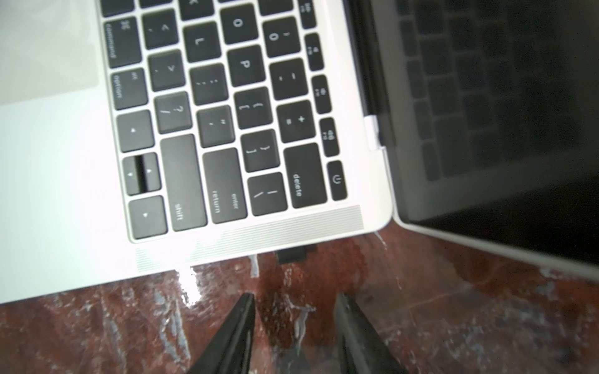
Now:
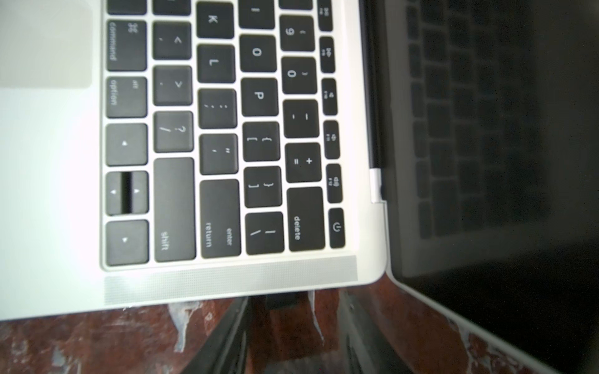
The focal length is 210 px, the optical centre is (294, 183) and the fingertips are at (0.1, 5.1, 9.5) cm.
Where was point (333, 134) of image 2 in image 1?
[322, 88]
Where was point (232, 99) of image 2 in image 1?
[221, 73]
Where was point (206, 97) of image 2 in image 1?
[197, 75]
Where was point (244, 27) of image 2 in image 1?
[223, 2]
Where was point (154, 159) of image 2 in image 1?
[160, 140]
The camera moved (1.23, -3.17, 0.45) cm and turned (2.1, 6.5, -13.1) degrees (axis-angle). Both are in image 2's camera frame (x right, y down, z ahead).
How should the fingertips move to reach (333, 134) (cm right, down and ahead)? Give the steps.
In image 1: (322, 88)
Lens distortion: small, but non-square pixels can throw off triangulation
Depth by eye: about 9.7 cm
Right of the camera: about 1.8 cm
Down from the camera: about -2.1 cm
From the fingertips = (right, down, depth) - fingertips = (1.8, -2.1, 9.7) - (0.1, 5.1, 9.5) = (1.7, -7.2, 0.2) cm
Is that point where the fingertips would close? no
